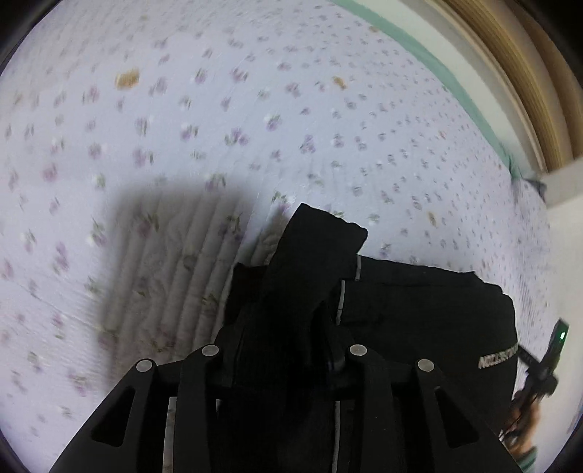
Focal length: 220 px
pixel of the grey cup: not in frame
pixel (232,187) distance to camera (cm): 14.5
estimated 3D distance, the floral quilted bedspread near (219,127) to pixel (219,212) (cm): 7.1
